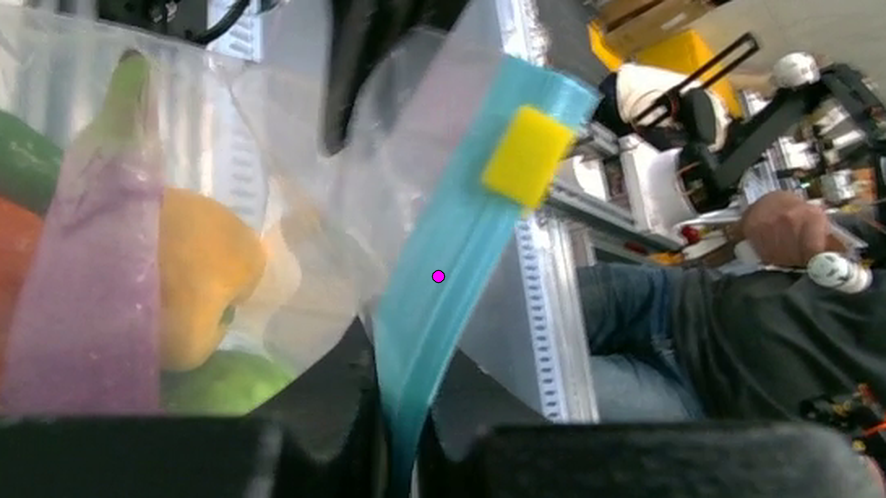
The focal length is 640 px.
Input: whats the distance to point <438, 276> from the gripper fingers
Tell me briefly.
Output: roughly 0.061 m
